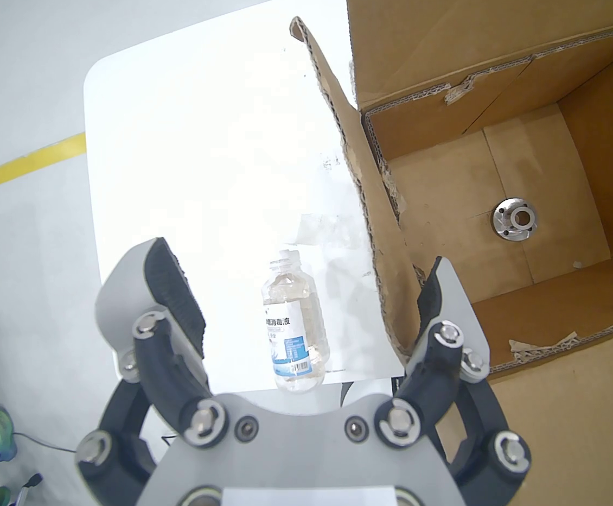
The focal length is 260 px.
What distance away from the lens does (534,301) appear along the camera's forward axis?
288 mm

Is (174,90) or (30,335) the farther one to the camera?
(30,335)

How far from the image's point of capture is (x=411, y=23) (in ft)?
0.510

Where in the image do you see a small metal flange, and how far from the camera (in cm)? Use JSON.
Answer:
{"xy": [515, 218], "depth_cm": 32.4}

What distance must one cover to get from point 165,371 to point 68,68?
1.789 meters

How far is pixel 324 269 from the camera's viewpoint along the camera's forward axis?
0.374 m

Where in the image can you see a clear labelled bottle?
(294,330)

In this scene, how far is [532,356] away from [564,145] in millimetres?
308

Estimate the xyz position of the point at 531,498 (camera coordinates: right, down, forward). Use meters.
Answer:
(0.166, 0.181, 0.170)

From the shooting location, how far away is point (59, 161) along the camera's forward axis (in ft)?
3.727

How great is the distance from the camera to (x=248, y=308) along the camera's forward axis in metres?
0.388

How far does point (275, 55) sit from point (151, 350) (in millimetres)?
446

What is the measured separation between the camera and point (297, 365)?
318 millimetres

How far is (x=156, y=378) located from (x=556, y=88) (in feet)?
1.460

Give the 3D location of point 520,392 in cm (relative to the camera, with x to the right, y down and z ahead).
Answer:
(15.9, 10.4, 18.4)

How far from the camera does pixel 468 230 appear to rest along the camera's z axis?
34.2 cm

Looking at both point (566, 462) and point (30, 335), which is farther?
point (30, 335)

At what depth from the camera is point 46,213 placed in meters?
1.150

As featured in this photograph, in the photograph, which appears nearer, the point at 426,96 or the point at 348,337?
the point at 426,96
